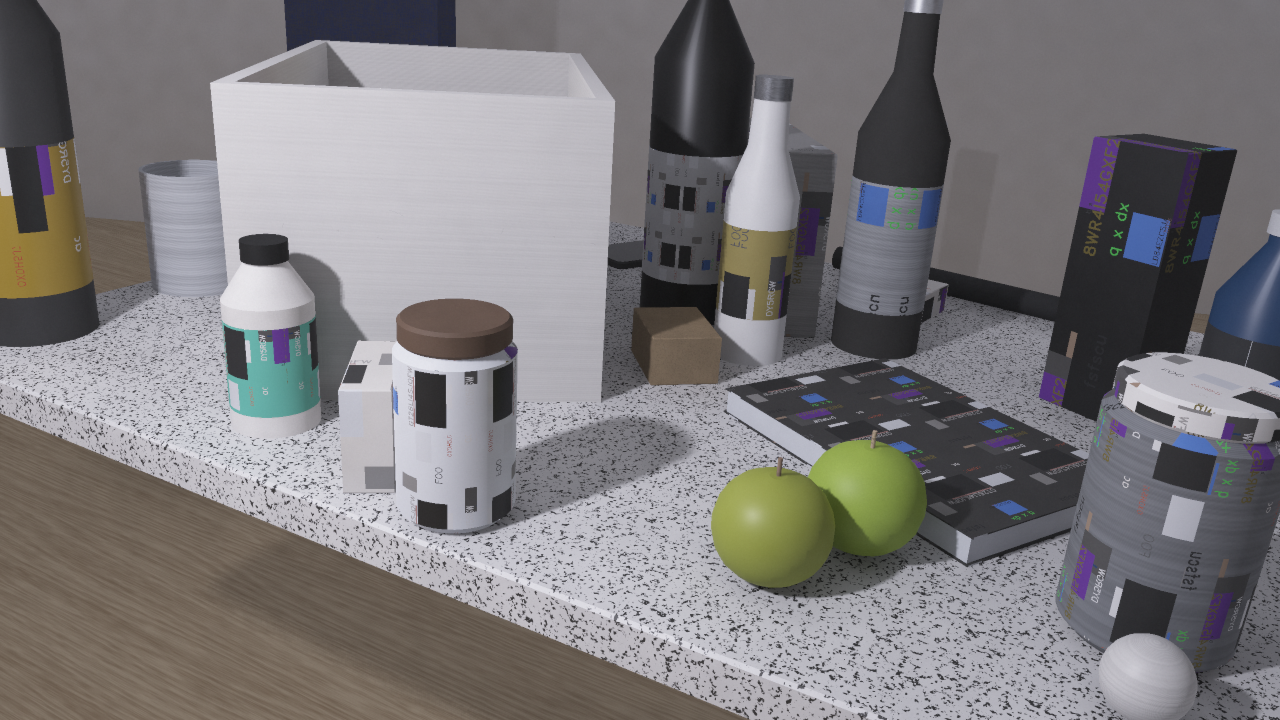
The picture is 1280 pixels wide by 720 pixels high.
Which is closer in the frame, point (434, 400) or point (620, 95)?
point (434, 400)

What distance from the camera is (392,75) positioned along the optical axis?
3.337 feet

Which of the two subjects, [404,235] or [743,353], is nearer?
[404,235]

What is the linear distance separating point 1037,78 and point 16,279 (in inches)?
130.14

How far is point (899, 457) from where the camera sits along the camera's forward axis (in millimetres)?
569

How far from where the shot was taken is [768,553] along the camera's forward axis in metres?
0.518

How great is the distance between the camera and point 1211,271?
3.572 m

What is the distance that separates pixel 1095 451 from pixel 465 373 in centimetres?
31.9

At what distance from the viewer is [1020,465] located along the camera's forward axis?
664 mm

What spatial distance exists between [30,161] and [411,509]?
441 mm

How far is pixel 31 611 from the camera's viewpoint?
1655 mm

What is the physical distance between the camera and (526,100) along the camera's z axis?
68.3cm

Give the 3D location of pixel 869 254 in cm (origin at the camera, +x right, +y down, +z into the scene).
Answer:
(19.3, -8.9, 86.5)

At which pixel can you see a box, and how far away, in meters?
(1133, 260), 0.743 meters

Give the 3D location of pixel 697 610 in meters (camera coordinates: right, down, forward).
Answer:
(0.029, 0.128, 0.525)

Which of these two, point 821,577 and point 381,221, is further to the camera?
point 381,221

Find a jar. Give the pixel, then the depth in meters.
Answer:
[1175,506], 0.466 meters

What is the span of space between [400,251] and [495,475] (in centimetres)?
21.2

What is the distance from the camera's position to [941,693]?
47.5 centimetres
